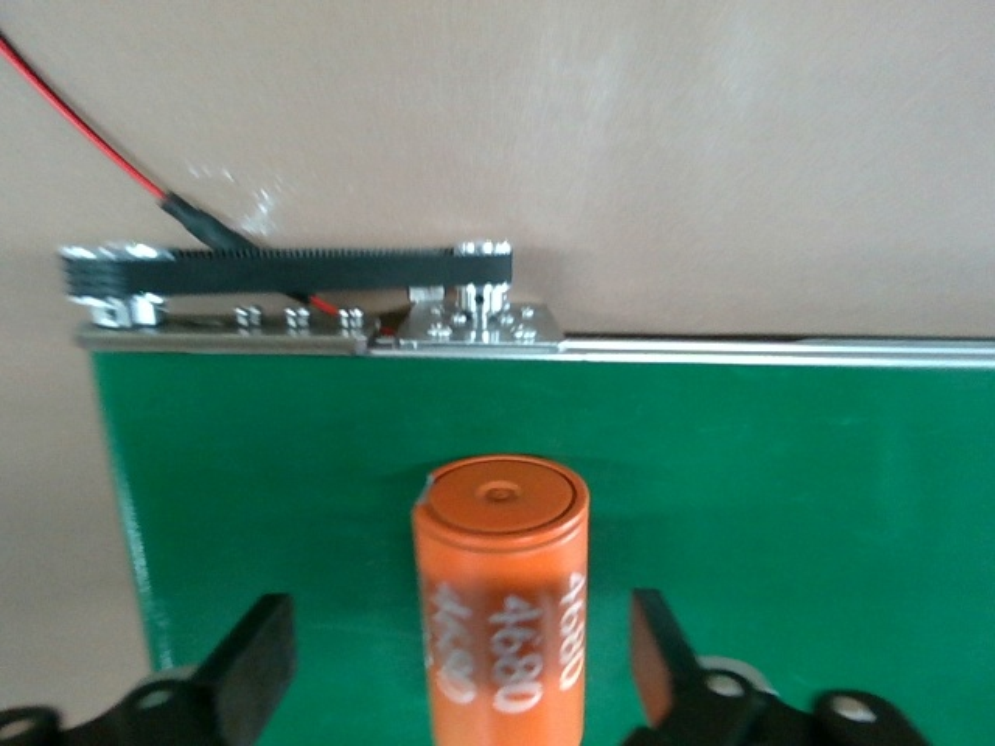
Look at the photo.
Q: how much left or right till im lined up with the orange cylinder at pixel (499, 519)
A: right: 1.0 cm
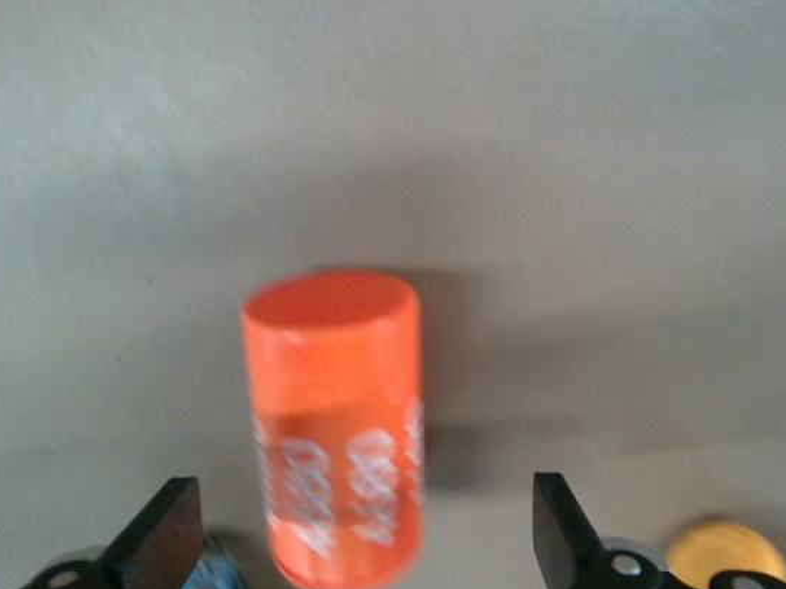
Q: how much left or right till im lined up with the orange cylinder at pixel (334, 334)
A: left: 0.6 cm
